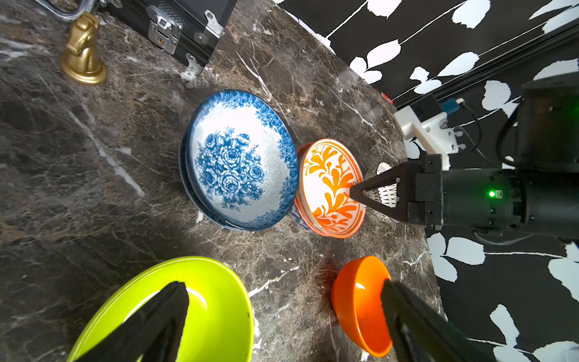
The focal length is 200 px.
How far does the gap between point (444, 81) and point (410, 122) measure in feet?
2.10

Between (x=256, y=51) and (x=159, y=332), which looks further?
(x=256, y=51)

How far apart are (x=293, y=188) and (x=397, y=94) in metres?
0.73

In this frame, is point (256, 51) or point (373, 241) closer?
point (256, 51)

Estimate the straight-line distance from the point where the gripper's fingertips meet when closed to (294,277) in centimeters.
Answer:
19.1

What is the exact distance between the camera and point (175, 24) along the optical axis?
181 millimetres

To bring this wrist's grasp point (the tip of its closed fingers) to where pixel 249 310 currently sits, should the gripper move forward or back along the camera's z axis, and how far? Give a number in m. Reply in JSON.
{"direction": "forward", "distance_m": 0.074}

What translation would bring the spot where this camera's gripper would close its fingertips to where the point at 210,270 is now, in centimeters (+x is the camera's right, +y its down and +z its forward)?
(-6.0, 2.1, 7.0)

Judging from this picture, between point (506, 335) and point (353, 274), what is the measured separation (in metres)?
0.63

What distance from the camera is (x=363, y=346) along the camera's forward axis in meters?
0.24

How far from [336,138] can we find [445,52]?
468mm

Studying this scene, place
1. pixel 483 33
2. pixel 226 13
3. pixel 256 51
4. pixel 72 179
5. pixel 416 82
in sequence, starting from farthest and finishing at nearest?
1. pixel 416 82
2. pixel 483 33
3. pixel 256 51
4. pixel 226 13
5. pixel 72 179

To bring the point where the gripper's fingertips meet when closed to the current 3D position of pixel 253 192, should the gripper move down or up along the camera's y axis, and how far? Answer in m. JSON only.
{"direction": "up", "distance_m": 0.033}

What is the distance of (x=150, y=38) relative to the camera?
0.22 meters

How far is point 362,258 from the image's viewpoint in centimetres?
28.4

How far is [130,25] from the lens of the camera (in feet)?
0.69

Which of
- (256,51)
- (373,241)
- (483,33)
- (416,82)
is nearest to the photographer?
(256,51)

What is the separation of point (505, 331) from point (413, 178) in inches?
26.44

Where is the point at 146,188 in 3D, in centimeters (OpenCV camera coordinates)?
(-12.7, 1.1, 18.8)

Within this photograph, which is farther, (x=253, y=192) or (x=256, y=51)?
(x=256, y=51)

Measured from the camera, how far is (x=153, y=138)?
202 millimetres

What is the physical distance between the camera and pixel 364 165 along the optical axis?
0.48 m

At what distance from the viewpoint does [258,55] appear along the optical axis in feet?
1.09

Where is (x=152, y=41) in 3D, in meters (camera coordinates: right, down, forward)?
(-0.142, -0.135, 0.218)

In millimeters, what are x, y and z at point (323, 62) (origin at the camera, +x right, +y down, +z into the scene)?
(92, -247, 474)

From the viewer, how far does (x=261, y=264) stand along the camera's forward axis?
24.4cm

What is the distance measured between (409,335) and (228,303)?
144mm
